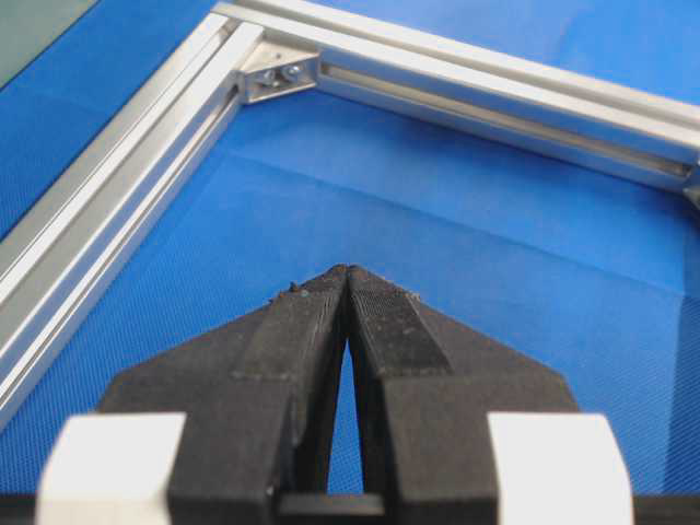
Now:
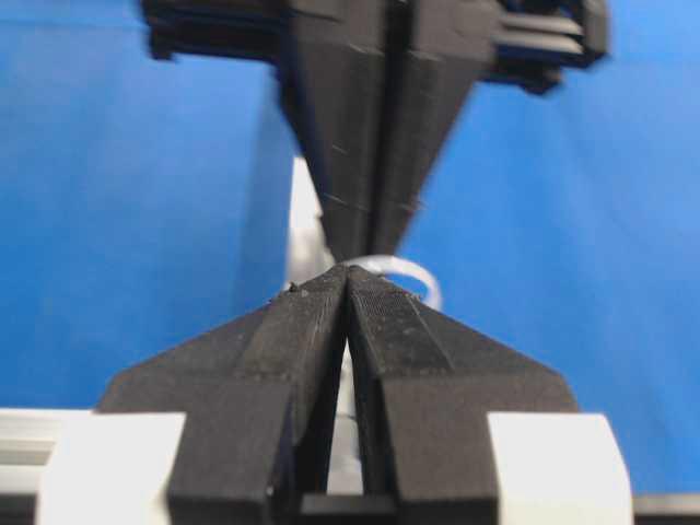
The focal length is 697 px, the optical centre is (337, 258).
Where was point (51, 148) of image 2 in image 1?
hidden
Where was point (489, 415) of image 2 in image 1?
on the gripper
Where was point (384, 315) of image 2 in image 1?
on the gripper
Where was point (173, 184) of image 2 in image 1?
hidden
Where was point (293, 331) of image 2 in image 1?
on the gripper
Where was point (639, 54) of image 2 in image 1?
out of view
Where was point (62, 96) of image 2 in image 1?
hidden
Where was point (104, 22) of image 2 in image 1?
[473, 198]
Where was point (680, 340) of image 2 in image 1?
out of view
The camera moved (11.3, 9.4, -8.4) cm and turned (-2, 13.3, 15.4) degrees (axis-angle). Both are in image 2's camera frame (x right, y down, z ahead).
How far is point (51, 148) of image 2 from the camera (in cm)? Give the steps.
Same point in image 1: hidden, so can't triangulate
Depth: about 33.8 cm
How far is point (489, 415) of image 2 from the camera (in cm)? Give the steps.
Same point in image 1: it moves with the camera, so can't triangulate
Depth: about 7.0 cm
